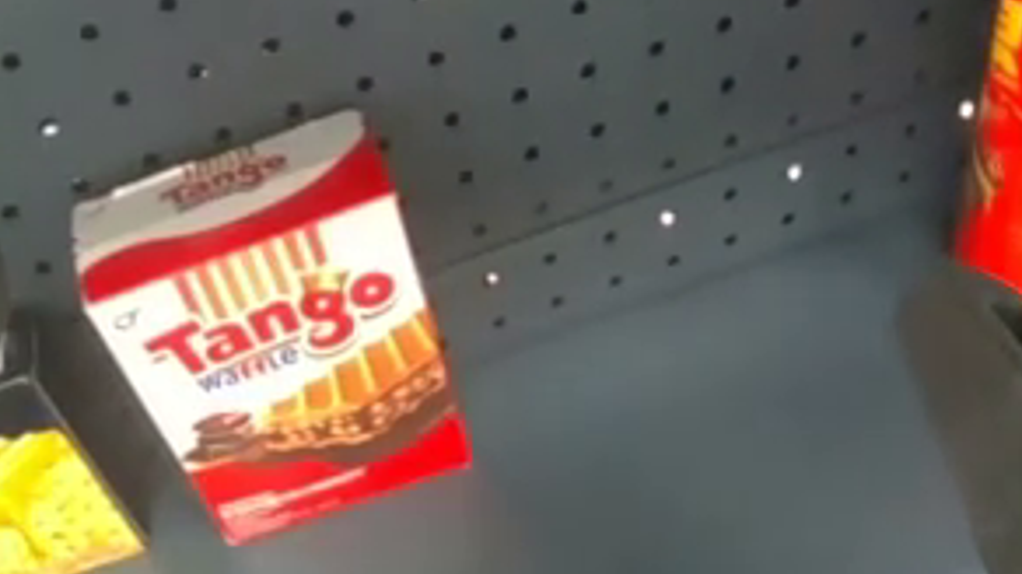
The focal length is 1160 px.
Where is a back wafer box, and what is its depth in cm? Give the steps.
Position in the image: (274, 334)
Edge pixels: (129, 382), (420, 281)
Size in pixels = sqrt((420 - 129)^2 + (382 - 281)^2) = 308 px
True size ≈ 9.7 cm
Depth = focal length * true size / size in pixels = 1160 * 9.7 / 308 = 36.5 cm
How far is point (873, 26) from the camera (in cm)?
40.6
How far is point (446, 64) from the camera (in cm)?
38.0
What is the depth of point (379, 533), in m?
0.42
